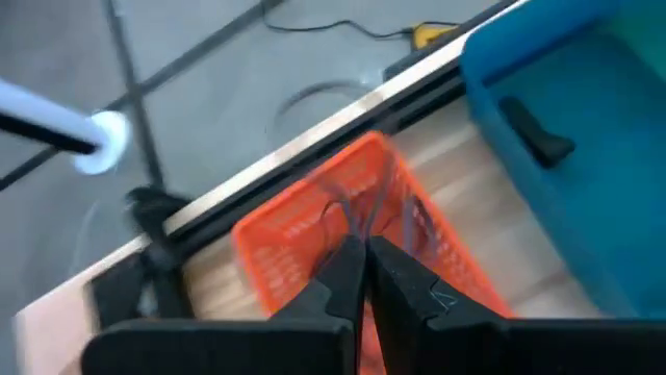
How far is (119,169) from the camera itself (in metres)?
1.444

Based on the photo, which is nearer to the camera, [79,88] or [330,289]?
[330,289]

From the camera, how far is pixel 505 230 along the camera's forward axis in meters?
0.217

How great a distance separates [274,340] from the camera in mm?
35

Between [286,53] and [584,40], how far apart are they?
122.2cm

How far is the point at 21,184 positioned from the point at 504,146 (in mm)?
2155

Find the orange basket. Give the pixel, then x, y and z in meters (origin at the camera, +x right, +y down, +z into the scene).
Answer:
(302,233), at (-0.024, 0.030, 0.237)

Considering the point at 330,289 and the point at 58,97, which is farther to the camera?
the point at 58,97

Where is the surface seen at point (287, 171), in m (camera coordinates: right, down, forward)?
(-0.037, -0.015, 0.256)

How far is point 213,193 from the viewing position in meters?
0.276

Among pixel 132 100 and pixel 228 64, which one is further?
pixel 132 100

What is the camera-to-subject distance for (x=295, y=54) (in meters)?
1.298

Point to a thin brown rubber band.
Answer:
(349, 214)

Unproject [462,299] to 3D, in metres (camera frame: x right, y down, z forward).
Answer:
(0.024, 0.021, 0.065)

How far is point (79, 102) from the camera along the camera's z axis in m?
1.617

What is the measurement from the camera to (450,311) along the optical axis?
0.198 ft

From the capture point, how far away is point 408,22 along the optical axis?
118.2 centimetres

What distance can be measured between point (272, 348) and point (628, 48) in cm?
28.8

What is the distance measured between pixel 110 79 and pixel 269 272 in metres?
1.807
